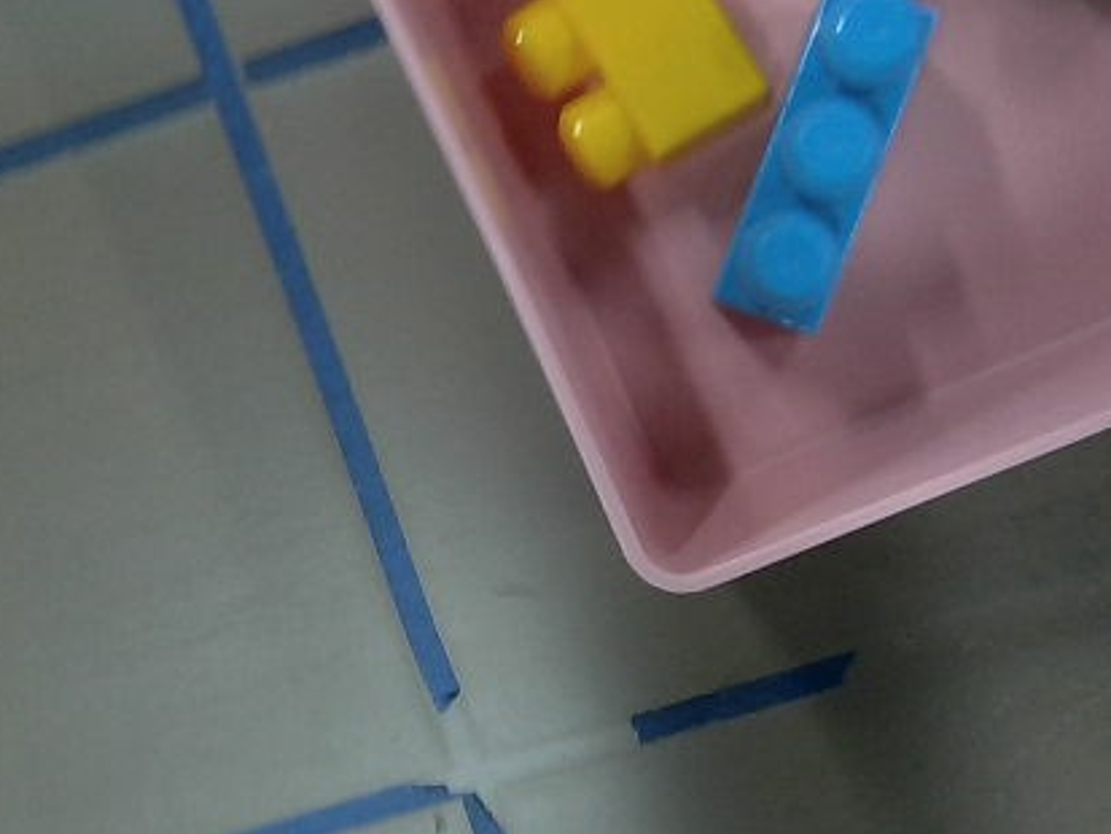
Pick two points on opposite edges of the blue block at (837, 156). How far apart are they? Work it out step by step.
Actual span ≈ 2.9 cm
Endpoints: (773, 132), (878, 171)
Span in pixels = sqrt((878 - 773)^2 + (171 - 132)^2) = 112 px
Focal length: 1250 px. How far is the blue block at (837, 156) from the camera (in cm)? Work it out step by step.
Depth = focal length * actual span / span in pixels = 1250 * 2.9 / 112 = 32.4 cm
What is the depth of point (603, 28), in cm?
34.6
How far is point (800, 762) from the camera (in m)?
0.40
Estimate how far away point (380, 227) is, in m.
0.39
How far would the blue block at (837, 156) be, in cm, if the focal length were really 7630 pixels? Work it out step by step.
Depth = focal length * actual span / span in pixels = 7630 * 2.9 / 112 = 197.6 cm
